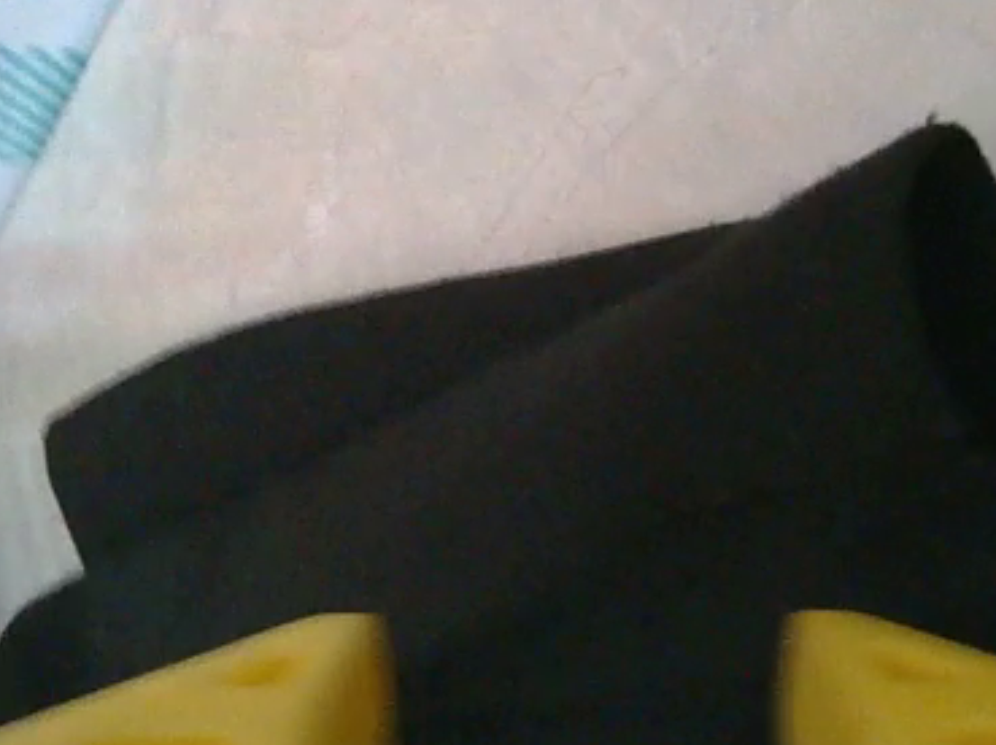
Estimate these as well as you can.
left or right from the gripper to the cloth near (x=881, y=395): right
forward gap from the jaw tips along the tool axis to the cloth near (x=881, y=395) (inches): 1.5
